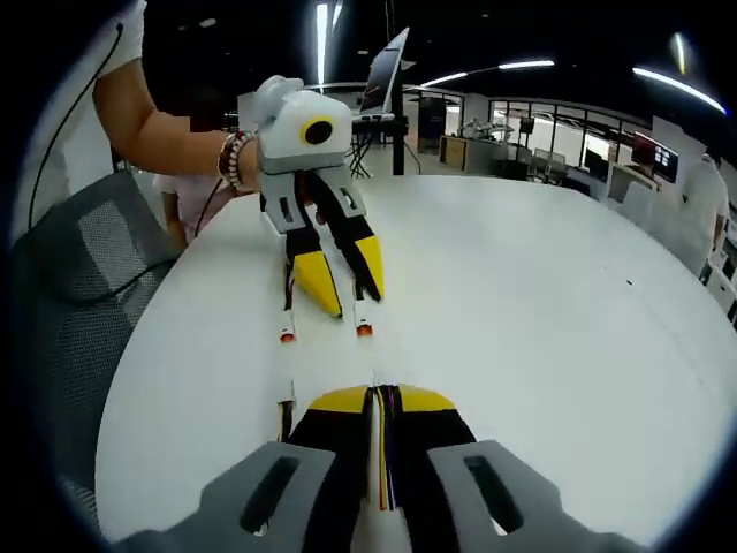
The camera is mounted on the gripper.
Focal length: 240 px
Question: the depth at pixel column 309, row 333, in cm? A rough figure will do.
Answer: 16

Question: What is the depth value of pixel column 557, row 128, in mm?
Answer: 3425

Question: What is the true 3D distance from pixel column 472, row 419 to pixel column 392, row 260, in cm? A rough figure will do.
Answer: 16

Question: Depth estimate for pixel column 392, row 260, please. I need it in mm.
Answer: 235

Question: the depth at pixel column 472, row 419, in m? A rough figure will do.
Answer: 0.11

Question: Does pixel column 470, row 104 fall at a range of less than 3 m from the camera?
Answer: no

